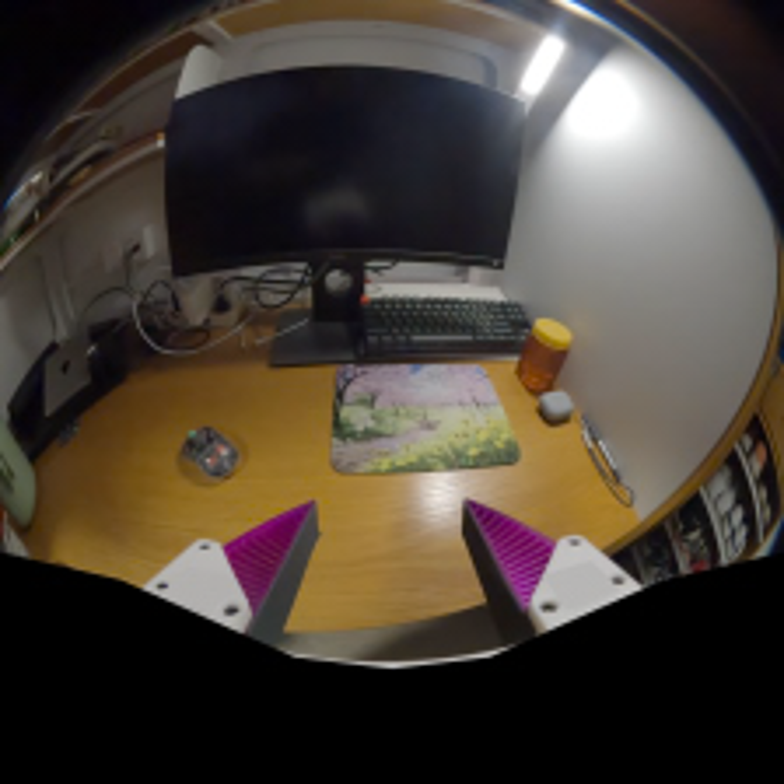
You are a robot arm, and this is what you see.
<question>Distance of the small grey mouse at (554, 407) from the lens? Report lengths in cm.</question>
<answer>45.4 cm</answer>
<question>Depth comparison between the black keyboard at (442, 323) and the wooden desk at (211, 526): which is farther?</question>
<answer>The black keyboard</answer>
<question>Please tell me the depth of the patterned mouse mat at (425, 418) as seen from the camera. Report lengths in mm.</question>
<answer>450 mm</answer>
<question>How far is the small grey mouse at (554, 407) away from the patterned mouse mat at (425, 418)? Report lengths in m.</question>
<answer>0.219 m</answer>
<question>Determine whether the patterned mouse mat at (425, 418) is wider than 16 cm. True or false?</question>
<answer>True</answer>
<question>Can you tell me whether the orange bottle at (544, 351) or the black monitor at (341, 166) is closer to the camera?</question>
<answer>The black monitor</answer>
